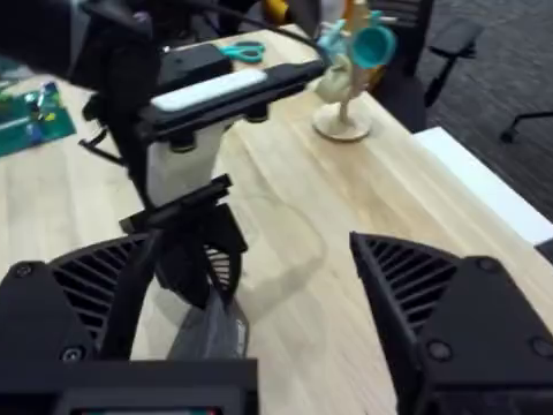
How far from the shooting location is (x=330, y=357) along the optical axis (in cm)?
46.6

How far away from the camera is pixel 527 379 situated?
102 mm

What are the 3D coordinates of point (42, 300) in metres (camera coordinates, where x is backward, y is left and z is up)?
(-0.122, 0.070, -0.028)

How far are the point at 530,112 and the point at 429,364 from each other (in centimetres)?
250.2

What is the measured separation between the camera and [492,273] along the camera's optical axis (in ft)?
0.449

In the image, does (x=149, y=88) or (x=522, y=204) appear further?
(x=522, y=204)

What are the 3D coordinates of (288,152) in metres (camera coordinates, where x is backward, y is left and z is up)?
(-0.686, -0.019, 0.089)

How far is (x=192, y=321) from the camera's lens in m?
0.422

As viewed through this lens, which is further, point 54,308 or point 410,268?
point 410,268

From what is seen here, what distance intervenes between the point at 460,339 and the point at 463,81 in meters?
2.592

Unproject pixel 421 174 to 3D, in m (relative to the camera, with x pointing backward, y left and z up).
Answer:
(-0.661, -0.221, 0.051)

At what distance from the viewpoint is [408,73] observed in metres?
1.529

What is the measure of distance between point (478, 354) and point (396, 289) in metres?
0.035

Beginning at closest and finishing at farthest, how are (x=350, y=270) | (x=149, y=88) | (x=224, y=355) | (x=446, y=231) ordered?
1. (x=149, y=88)
2. (x=224, y=355)
3. (x=350, y=270)
4. (x=446, y=231)

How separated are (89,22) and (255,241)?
35.7 centimetres

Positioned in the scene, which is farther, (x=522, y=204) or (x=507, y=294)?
(x=522, y=204)

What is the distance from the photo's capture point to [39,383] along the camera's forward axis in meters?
0.096

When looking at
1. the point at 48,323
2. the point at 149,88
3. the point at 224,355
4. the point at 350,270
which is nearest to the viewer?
the point at 48,323

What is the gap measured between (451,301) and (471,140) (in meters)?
2.147

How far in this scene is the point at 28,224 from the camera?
57.0cm

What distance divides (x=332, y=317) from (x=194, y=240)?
0.201 metres

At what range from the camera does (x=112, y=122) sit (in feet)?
1.116

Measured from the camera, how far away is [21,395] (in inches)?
3.75
